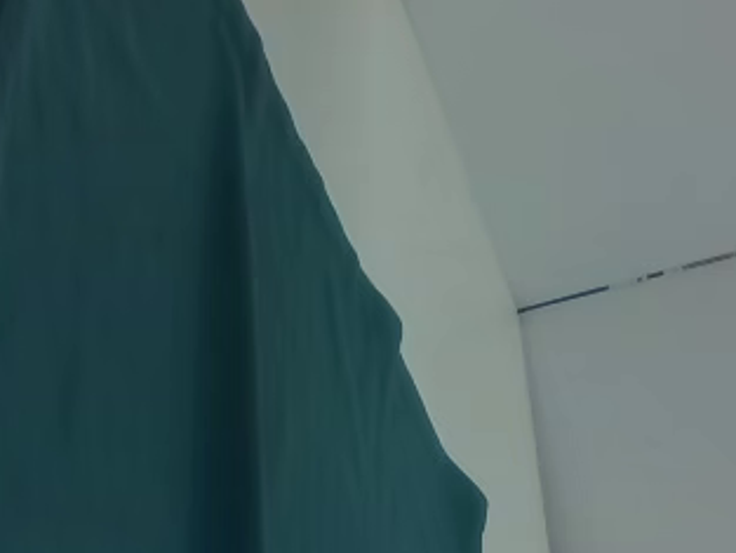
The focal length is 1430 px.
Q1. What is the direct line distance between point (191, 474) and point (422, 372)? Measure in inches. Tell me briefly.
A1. It's about 16.6 in.

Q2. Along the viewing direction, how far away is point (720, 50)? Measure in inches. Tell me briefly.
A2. Its depth is about 47.0 in.

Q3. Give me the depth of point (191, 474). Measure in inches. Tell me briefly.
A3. I'd say 17.3 in.

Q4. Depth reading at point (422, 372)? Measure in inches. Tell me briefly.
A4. 33.5 in.

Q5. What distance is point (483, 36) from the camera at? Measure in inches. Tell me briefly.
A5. It's 46.5 in away.

